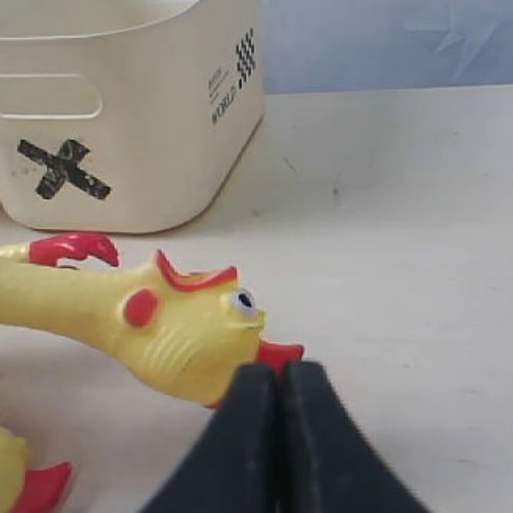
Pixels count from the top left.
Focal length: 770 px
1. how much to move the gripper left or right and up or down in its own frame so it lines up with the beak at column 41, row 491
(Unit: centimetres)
Shift 9.9 cm left and 15.6 cm down.
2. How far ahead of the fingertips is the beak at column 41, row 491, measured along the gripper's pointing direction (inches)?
Something like 6.7 in.
